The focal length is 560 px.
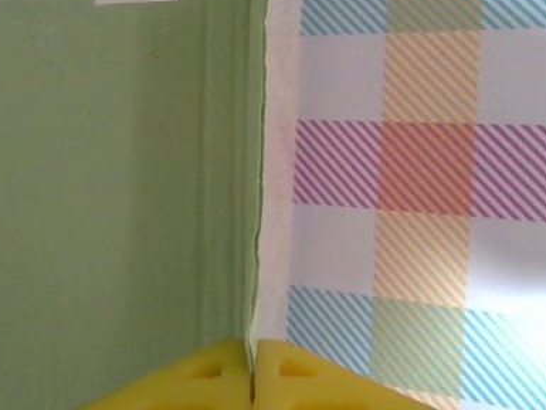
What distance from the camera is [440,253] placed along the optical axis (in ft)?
1.81

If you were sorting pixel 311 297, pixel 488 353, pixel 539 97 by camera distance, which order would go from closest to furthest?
pixel 539 97 < pixel 488 353 < pixel 311 297

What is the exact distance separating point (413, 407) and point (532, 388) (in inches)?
20.94

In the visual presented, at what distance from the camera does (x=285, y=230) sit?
54.9 centimetres

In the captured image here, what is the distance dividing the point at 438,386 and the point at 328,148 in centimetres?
25.7

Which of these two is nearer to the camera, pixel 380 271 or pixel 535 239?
pixel 535 239

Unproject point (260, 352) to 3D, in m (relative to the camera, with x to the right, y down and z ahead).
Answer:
(-0.002, 0.022, 0.086)

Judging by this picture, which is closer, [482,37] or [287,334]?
[482,37]

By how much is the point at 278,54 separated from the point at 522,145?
0.782 feet

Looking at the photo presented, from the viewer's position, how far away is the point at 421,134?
547 mm

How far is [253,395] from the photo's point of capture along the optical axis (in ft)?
0.25

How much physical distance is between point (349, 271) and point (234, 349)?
0.50m

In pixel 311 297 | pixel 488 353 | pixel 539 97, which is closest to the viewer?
pixel 539 97

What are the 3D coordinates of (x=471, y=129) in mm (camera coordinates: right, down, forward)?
(187, -72, 531)

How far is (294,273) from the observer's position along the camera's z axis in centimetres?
60.1

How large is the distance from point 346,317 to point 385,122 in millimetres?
202

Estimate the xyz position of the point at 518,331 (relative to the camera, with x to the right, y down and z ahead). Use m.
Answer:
(0.226, 0.115, 0.534)

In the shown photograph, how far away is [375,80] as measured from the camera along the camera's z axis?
21.89 inches

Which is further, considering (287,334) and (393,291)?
(287,334)

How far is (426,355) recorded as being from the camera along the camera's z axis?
0.56m

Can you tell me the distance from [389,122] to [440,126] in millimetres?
48

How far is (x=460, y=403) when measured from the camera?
55.8 centimetres

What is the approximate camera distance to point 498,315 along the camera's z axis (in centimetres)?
53.9
